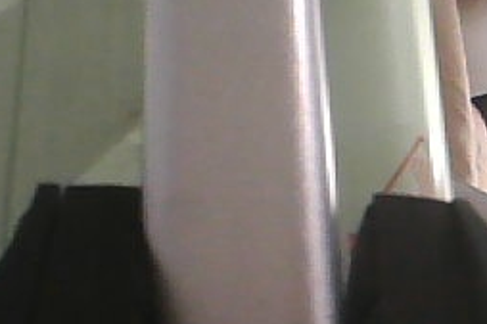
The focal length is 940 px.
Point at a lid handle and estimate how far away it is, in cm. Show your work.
Location: (232, 102)
Opposite edges: (146, 147), (331, 142)
Span in pixels = √((331 - 146)² + (147 - 142)²) = 185 px
Physical span ≈ 2.0 cm
Depth = focal length · physical span / span in pixels = 940 · 2.0 / 185 = 10.2 cm
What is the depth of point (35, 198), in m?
0.106
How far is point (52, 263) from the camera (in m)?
0.094
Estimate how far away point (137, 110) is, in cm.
14.5
